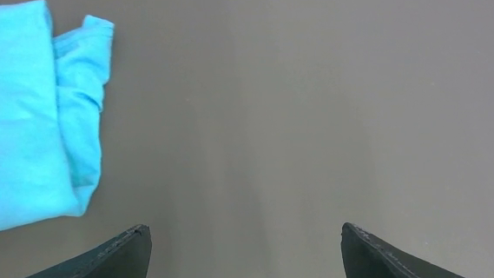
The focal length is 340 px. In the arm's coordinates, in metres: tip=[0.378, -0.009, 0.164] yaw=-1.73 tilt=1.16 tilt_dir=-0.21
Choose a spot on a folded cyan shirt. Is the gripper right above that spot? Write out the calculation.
Folded cyan shirt: pixel (12, 110)
Where the gripper would land: (223, 260)
Gap right in the image: about -0.169 m
Gap up in the image: about 0.108 m
Image right, in the arm's axes = (cos(yaw), sin(yaw)) = (cos(-1.73), sin(-1.73)) = (-0.159, -0.987)
Image up, in the arm's axes = (-sin(yaw), cos(yaw)) = (0.987, -0.159)
Move = gap right * image right + gap up * image up = -0.169 * (-0.159, -0.987) + 0.108 * (0.987, -0.159) = (0.133, 0.150) m
Target = tip + move = (0.378, -0.009) + (0.133, 0.150) = (0.511, 0.141) m
Length of the move = sqrt(0.133^2 + 0.150^2) = 0.200 m
Lined up (within 0.02 m)? 0.200 >= 0.02, so no
